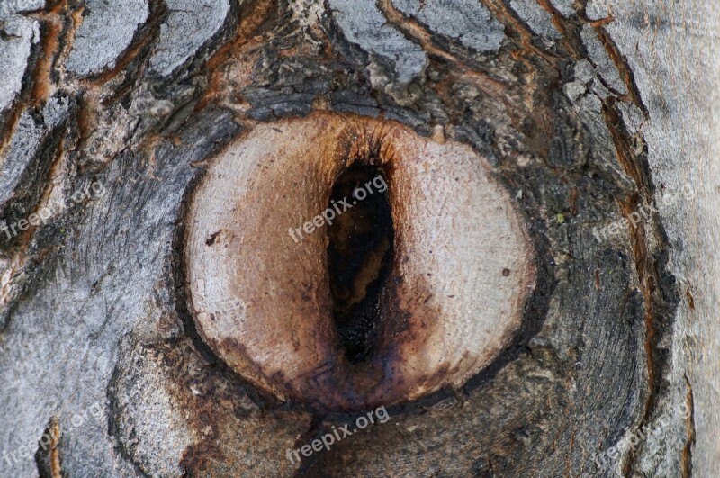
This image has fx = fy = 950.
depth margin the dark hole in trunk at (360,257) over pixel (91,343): 2.0 in.
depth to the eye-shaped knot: 12.3 in.
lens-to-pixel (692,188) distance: 12.9 in.
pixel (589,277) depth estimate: 11.9 in.
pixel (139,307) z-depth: 11.9 in.
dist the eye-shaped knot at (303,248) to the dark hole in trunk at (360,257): 1.7 in.
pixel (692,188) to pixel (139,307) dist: 7.5 in.
